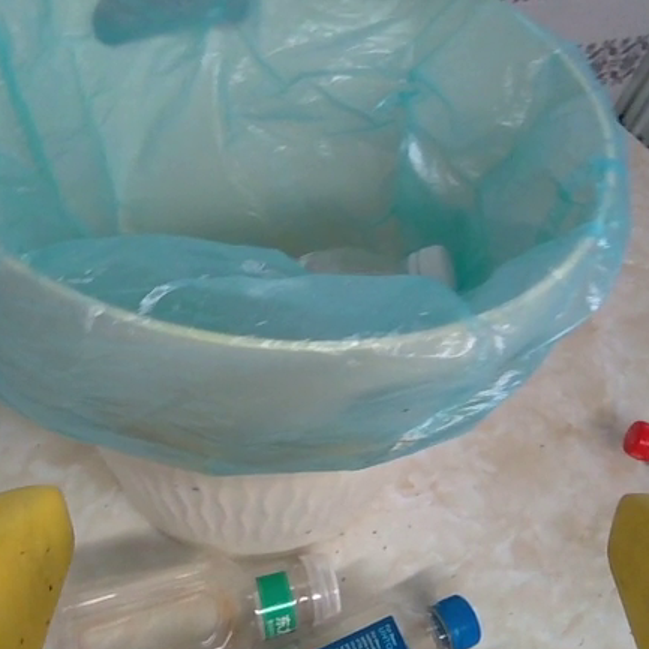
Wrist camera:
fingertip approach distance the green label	16.1 cm
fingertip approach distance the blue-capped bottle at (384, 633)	14.8 cm
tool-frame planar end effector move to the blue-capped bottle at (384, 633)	2.5 cm right; 24.1 cm down
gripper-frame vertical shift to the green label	23.4 cm down
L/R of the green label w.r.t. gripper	left
